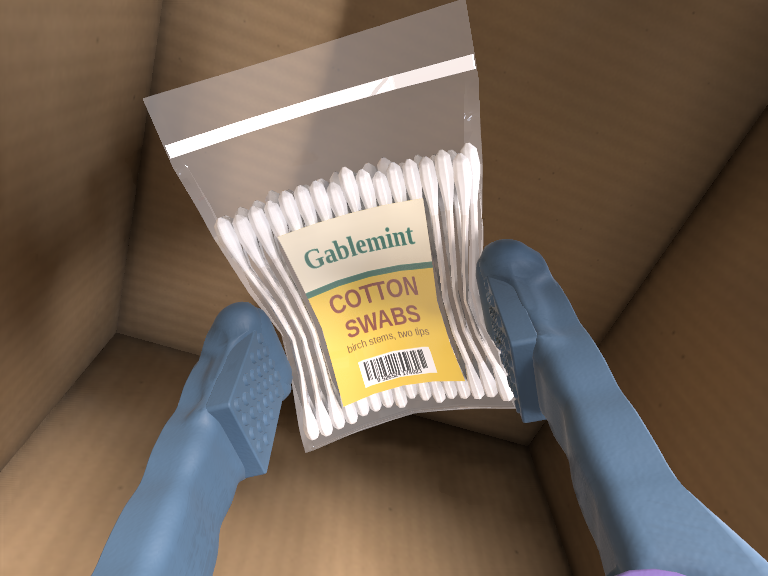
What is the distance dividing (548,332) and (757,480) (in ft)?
0.503

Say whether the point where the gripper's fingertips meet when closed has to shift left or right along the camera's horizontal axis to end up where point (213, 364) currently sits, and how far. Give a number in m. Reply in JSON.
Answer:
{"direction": "left", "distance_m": 0.039}

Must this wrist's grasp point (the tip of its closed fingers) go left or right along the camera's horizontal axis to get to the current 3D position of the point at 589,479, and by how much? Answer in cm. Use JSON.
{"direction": "right", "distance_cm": 3.1}

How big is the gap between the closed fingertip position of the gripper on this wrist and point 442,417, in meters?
0.208

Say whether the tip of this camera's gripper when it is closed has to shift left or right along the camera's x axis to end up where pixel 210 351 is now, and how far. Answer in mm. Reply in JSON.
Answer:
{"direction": "left", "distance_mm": 42}

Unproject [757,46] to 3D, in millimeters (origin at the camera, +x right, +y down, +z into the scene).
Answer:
(167, -108, 221)

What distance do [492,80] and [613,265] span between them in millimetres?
122

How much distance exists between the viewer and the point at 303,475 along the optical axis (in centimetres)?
25.2

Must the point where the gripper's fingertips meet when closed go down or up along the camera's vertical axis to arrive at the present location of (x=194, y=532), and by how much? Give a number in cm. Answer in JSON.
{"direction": "down", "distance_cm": 3.3}

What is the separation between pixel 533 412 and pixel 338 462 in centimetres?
18.7

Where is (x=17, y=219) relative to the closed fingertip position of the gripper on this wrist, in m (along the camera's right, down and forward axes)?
(-0.115, -0.031, 0.021)

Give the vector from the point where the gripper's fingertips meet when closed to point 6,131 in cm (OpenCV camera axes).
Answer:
(-10.4, -5.3, 0.3)

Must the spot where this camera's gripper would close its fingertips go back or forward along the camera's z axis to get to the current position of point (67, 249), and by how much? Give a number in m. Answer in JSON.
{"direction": "forward", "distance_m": 0.061}

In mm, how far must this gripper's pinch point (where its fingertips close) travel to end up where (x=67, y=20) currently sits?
132

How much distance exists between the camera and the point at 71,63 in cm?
15.9

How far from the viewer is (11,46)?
0.427 feet

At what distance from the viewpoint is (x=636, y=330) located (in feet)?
0.888

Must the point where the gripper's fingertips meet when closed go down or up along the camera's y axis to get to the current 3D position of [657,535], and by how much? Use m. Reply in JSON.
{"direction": "down", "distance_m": 0.020}

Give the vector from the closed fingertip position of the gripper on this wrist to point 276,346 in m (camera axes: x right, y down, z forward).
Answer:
(-0.028, 0.007, -0.002)

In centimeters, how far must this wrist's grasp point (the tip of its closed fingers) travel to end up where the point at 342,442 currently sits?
16.6
